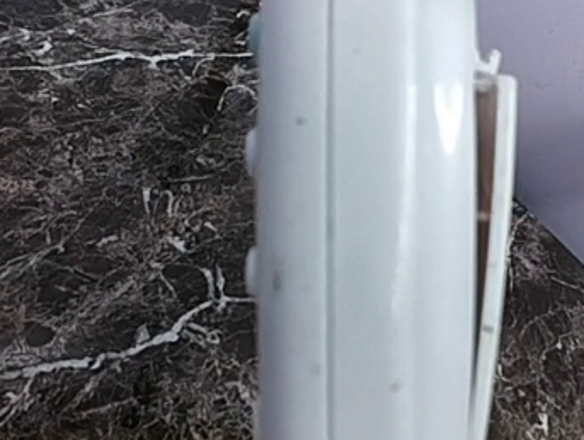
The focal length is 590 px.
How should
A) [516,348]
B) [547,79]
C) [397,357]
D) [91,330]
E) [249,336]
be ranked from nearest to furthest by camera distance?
[397,357]
[91,330]
[249,336]
[516,348]
[547,79]

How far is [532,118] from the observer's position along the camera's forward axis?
2.131 ft

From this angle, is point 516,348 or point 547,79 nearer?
point 516,348

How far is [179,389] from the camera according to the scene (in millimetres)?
305

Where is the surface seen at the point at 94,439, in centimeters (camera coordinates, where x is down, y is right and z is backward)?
(10.6, -10.0, -26.5)

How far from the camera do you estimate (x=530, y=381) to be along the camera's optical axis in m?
0.423

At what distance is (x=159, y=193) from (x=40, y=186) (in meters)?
0.083

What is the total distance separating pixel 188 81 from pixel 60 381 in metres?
0.302

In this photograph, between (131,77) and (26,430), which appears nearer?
(26,430)

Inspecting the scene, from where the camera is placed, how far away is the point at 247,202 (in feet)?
1.405

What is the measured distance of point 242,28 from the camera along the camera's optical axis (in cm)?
60.9

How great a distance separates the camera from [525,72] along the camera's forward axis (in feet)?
2.096

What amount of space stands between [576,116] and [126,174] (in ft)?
1.645

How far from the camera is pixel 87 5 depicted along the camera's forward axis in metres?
0.518

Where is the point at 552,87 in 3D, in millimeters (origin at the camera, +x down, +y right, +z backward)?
(-158, 301, -623)

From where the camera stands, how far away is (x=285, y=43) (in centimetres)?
4.6

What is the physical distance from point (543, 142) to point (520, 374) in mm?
333

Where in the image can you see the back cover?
(499, 246)
